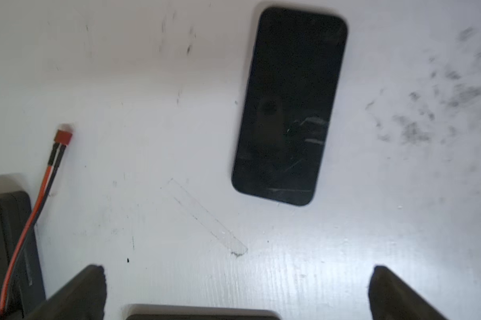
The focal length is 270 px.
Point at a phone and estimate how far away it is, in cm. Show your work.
Pixel: (300, 44)
Endpoints: (245, 97), (331, 113)
Span in the image = √((331 − 245)² + (113 − 97)²) = 87 px
Physical span ≈ 7.1 cm
Depth = focal length × physical span ÷ span in the image = 270 × 7.1 ÷ 87 = 22.0 cm
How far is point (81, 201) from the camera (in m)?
0.249
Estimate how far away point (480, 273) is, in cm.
21.8
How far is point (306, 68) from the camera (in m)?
0.217
